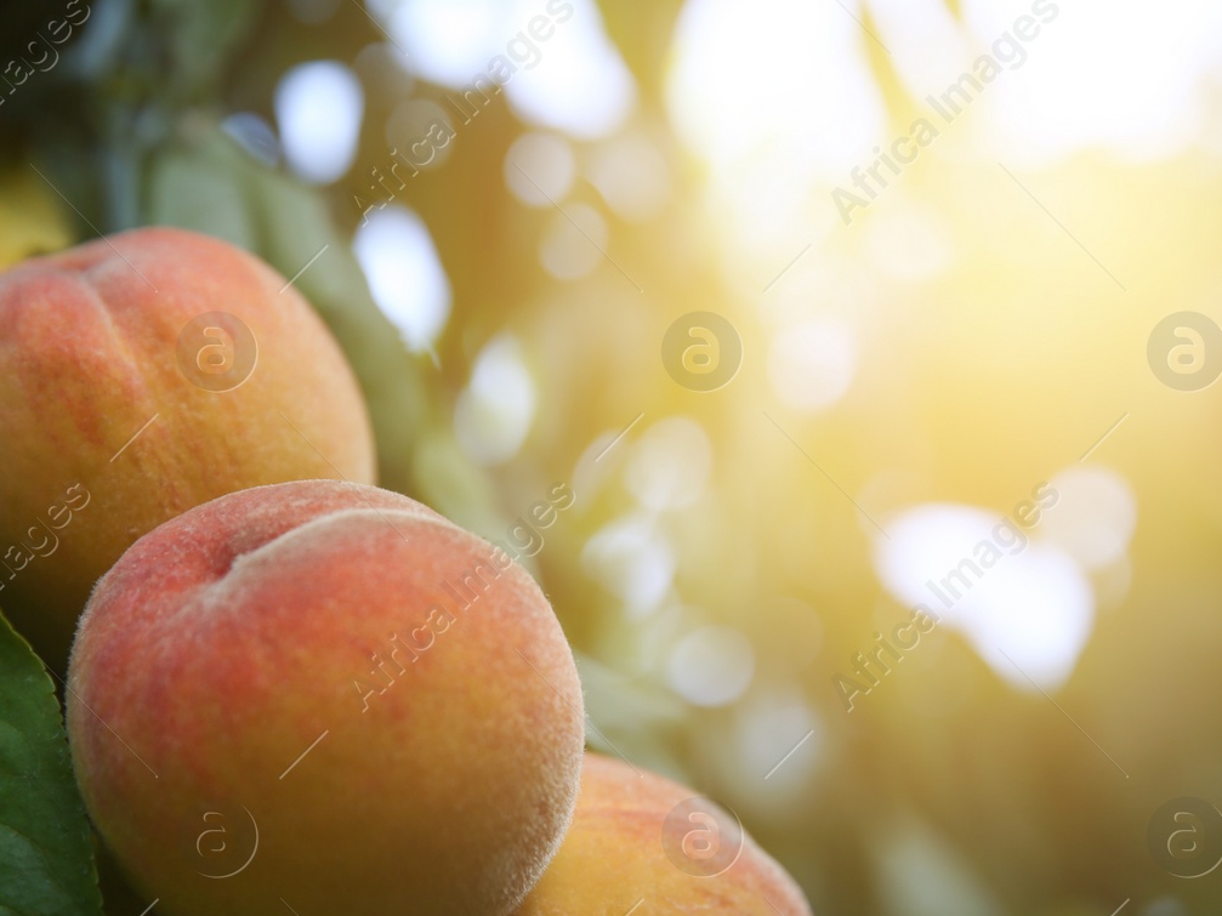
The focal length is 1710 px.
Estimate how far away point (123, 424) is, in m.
0.24
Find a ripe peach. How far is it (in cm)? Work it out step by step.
Position in the image: (324, 727)
Opposite edges: (80, 630), (566, 824)
Apparent span = sqrt((566 - 80)^2 + (824 - 630)^2) = 523 px
True span: about 6.4 cm
Depth = focal length * true span / apparent span = 1710 * 6.4 / 523 = 20.9 cm
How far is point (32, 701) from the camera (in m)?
0.23
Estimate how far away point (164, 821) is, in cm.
20.6
